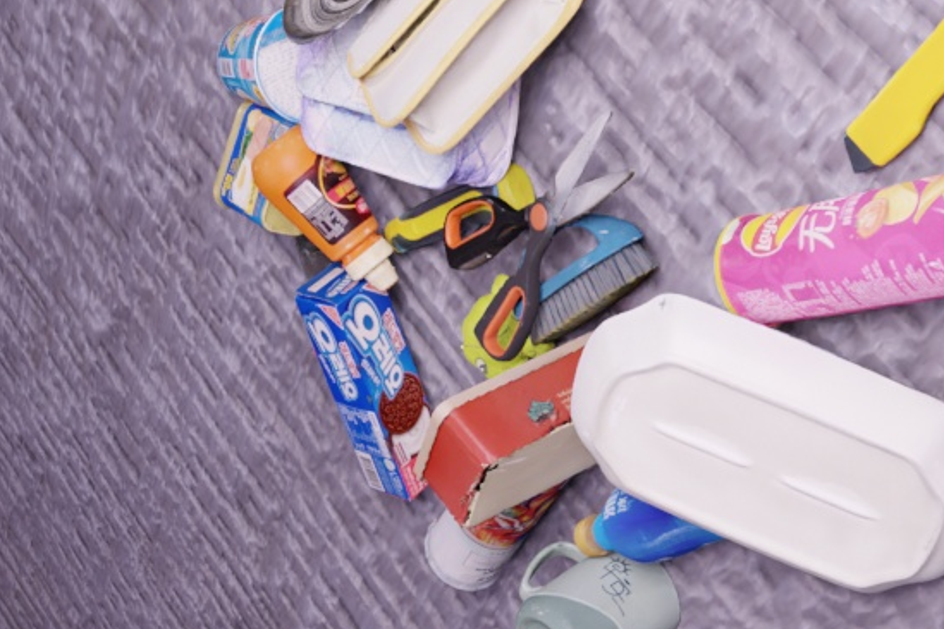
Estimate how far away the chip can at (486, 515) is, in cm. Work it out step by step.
Edge pixels: (570, 422), (440, 579)
Real span across the line of sight ≈ 16.3 cm
Span in pixels = √((570 − 440)² + (579 − 422)²) = 204 px
Focal length ≈ 1580 px
Depth = focal length × real span ÷ span in pixels = 1580 × 16.3 ÷ 204 = 126.2 cm
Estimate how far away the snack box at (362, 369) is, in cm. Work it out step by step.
Edge pixels: (329, 265), (418, 495)
Real span across the line of sight ≈ 20.8 cm
Span in pixels = √((418 − 329)² + (495 − 265)²) = 247 px
Depth = focal length × real span ÷ span in pixels = 1580 × 20.8 ÷ 247 = 133.1 cm
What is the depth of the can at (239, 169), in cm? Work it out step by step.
Edge pixels: (251, 102), (266, 230)
Real span across the line of sight ≈ 11.0 cm
Span in pixels = √((266 − 251)² + (230 − 102)²) = 129 px
Depth = focal length × real span ÷ span in pixels = 1580 × 11.0 ÷ 129 = 134.7 cm
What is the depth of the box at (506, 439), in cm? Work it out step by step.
Edge pixels: (588, 336), (458, 524)
Real span across the line of sight ≈ 16.1 cm
Span in pixels = √((588 − 458)² + (524 − 336)²) = 229 px
Depth = focal length × real span ÷ span in pixels = 1580 × 16.1 ÷ 229 = 111.1 cm
